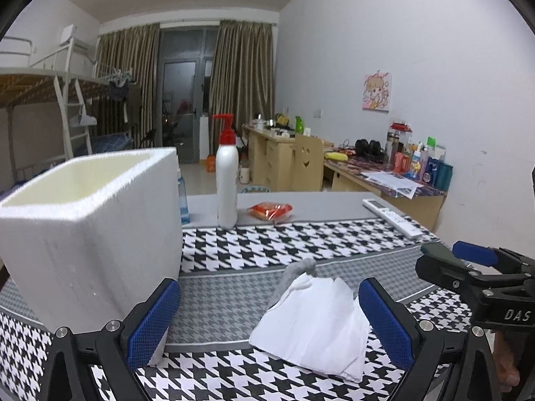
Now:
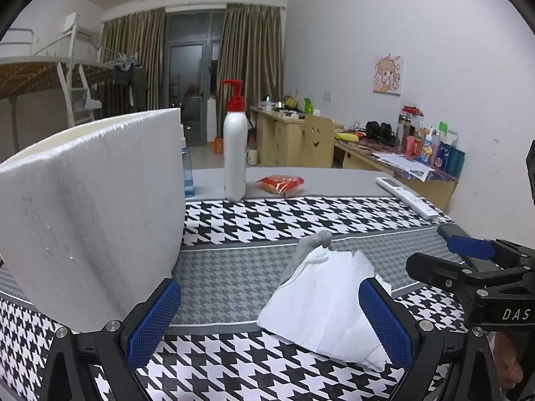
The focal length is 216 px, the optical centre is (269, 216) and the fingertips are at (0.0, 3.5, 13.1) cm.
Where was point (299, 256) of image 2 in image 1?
[286, 282]
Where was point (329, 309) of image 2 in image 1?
[311, 329]
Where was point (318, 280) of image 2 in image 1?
[302, 304]
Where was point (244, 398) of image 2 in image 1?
out of view
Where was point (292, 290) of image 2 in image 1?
[279, 313]
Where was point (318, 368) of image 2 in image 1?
[302, 379]
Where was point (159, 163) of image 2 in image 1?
[159, 204]
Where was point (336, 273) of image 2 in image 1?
[318, 297]
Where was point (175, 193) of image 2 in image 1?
[173, 232]
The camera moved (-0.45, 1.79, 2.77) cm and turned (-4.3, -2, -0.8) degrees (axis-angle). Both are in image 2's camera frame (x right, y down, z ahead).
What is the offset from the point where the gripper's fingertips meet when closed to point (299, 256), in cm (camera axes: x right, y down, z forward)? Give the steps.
In image 1: (286, 282)
Lens distortion: small
Without the rotation = (286, 282) rotated by (4.3, 2, 0.8) degrees = (292, 265)
Parallax in y = 265 - 256 = 9 px, too small to triangulate
Depth ≈ 23.4 cm
Right of the camera ≈ 3.4 cm
Down from the camera ≈ 4.4 cm
From the fingertips = (right, down, depth) - fingertips = (3.4, 4.4, 23.4) - (0.0, 3.5, 13.1) = (3.4, 0.9, 10.3) cm
Is that point where the fingertips would close? no
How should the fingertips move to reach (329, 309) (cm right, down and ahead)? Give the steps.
In image 1: (311, 329)
Lens distortion: large, but it has little effect on this depth
Without the rotation = (311, 329) rotated by (4.3, 2, 0.8) degrees = (316, 310)
Parallax in x = 316 - 329 = -13 px
Pixels from centre = 316 - 269 = 47 px
Depth = (focal length * move right - pixels from centre * move ahead) / parallax = (216 * (-0.45) - 47 * 2.77) / (-13) = (-97.2 - 130.19) / (-13) = -227.39 / (-13) = 17.5 cm
Right of the camera ≈ 5.4 cm
Down from the camera ≈ 8.3 cm
From the fingertips = (right, down, depth) - fingertips = (5.4, 8.3, 17.5) - (0.0, 3.5, 13.1) = (5.4, 4.8, 4.4) cm
Is that point where the fingertips would close? no
